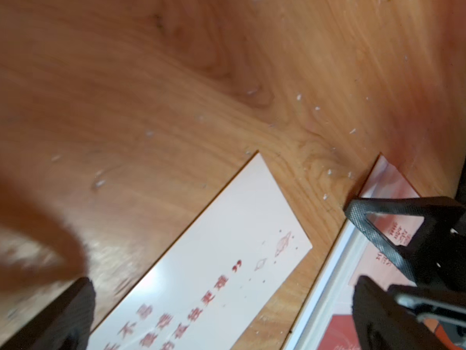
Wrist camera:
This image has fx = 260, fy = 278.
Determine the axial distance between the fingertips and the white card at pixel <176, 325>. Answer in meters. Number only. 0.017
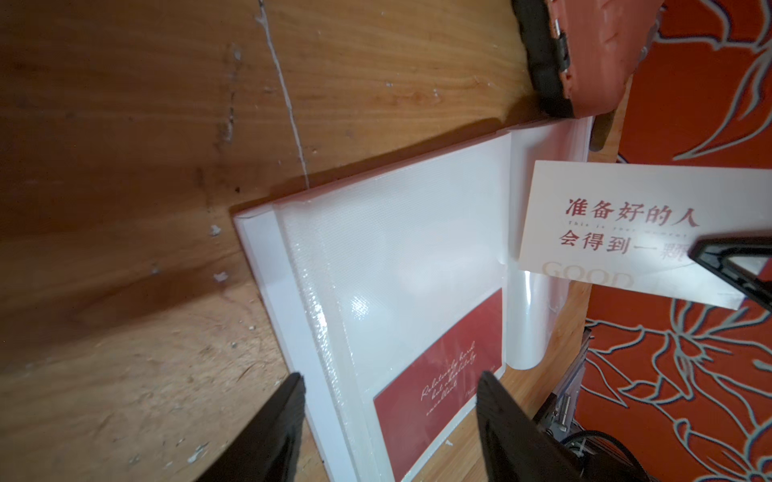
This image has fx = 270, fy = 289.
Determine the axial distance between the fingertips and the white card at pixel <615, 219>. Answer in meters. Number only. 0.125
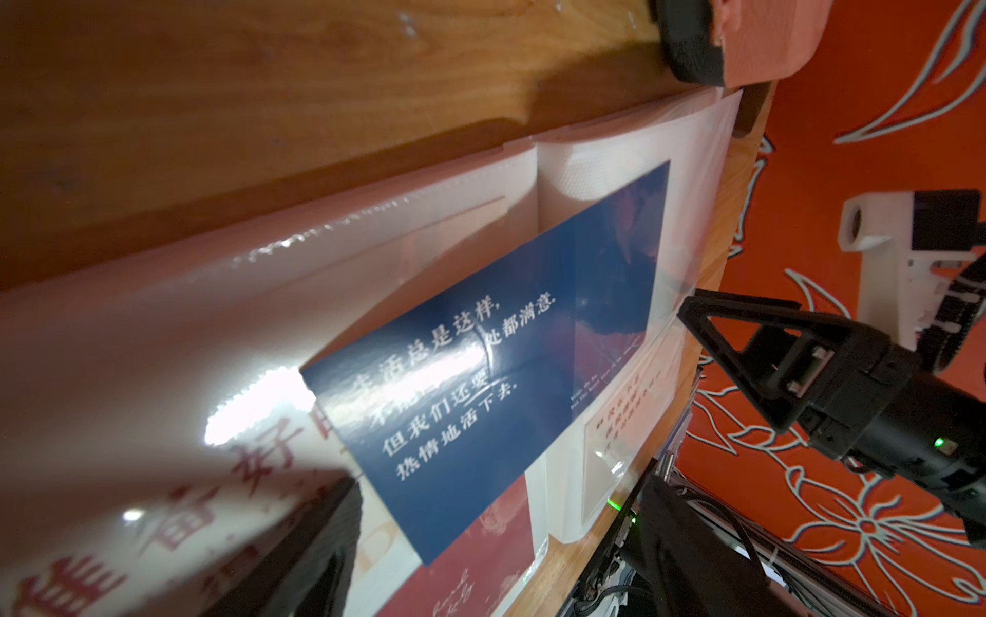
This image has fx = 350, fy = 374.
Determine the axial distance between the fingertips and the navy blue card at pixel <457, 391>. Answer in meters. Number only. 0.021
